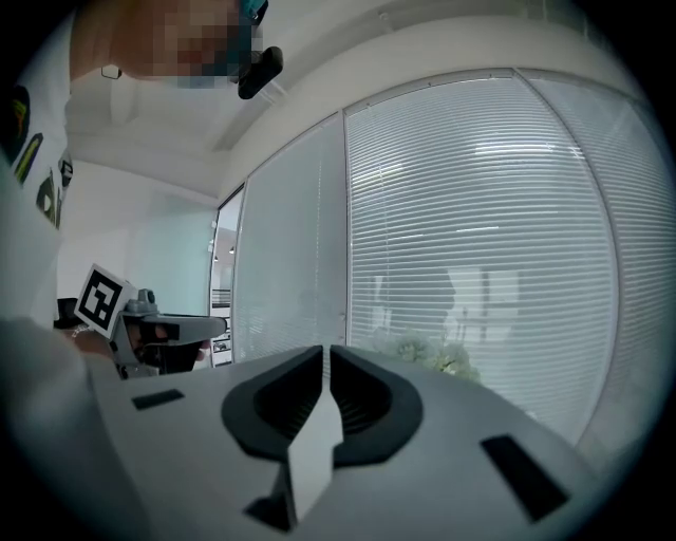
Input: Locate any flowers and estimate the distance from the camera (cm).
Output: (427, 352), 46.0 centimetres
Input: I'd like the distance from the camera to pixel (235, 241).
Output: Estimated at 127.4 centimetres.
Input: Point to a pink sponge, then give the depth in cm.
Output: The camera can't see the pink sponge from here.
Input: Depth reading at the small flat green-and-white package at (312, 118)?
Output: I don't see a small flat green-and-white package.
